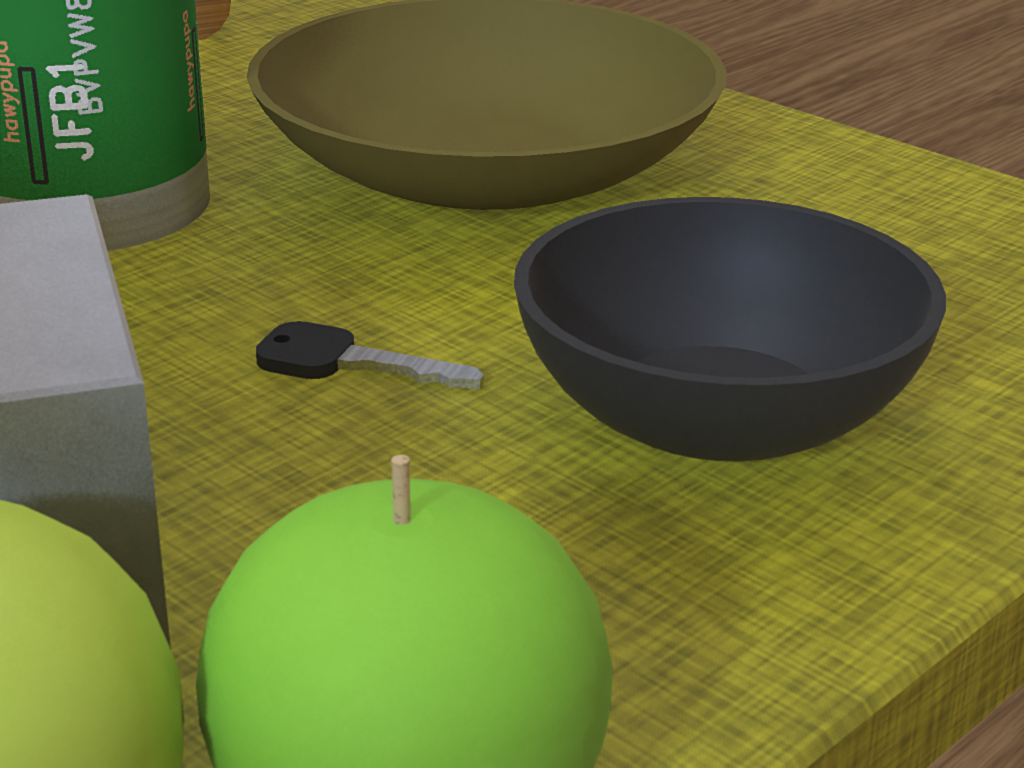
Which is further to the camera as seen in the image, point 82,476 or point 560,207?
point 560,207

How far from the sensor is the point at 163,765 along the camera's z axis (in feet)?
0.82

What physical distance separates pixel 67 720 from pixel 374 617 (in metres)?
0.04

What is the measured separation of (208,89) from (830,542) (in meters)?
0.30

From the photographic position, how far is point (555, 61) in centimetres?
56.4

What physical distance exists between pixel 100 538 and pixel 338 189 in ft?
0.75

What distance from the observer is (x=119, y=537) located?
0.985ft

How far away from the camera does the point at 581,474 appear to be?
38.0cm

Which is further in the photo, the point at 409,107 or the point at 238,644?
the point at 409,107

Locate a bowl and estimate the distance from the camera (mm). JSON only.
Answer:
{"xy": [727, 322], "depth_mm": 425}

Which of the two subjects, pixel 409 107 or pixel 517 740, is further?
pixel 409 107

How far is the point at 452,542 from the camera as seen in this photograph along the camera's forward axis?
257 mm

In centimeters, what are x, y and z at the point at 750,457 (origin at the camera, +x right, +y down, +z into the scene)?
(4.9, 1.5, 37.1)

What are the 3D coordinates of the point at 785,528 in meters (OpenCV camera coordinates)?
(0.055, 0.029, 0.363)

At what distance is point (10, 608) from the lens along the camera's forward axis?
0.777ft

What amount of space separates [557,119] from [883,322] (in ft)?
0.57

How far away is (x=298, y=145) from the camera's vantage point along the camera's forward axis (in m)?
0.49

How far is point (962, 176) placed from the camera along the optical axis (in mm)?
525
